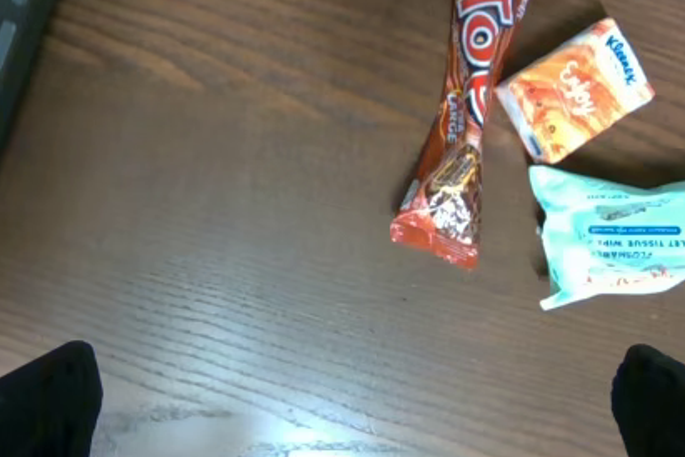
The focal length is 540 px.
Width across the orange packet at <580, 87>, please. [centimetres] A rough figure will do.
About 5 cm.
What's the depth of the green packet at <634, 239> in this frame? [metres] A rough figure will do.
About 0.29 m.
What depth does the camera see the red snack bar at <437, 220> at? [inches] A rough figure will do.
About 12 in.
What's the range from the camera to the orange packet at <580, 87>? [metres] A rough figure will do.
About 0.30 m.
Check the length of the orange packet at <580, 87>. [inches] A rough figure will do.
About 3 in.
